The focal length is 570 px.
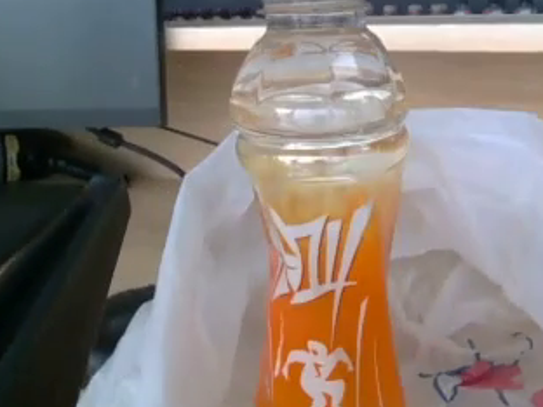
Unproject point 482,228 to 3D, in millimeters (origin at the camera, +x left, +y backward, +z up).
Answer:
(-121, -317, -15)

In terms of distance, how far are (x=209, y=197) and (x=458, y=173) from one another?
0.137 meters

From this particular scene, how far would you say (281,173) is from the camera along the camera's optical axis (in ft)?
0.661

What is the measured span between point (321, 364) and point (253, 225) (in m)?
0.130

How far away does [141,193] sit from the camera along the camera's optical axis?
647 millimetres

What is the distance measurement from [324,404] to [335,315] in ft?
0.139

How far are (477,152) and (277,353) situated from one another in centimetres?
15.5

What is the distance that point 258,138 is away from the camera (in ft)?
0.675

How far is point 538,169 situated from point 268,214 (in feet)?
0.536

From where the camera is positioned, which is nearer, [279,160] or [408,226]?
[279,160]

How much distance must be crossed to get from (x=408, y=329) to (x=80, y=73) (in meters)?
0.347

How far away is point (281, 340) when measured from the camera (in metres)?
0.236

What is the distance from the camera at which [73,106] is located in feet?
1.674

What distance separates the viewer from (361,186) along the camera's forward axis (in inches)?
7.86

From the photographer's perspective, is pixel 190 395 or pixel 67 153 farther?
pixel 67 153

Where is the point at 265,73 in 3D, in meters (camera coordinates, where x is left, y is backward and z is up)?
(0.002, -0.206, 0.046)

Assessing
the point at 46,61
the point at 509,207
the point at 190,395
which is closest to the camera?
the point at 190,395

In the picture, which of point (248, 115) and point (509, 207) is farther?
point (509, 207)

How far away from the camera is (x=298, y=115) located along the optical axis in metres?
0.197

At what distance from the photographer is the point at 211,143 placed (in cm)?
62.9

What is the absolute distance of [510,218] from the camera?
0.307 meters

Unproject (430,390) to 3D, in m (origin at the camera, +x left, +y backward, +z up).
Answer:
(-0.089, -0.310, -0.104)

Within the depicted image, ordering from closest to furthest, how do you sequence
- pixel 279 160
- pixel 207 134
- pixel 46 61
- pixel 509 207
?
pixel 279 160 → pixel 509 207 → pixel 46 61 → pixel 207 134
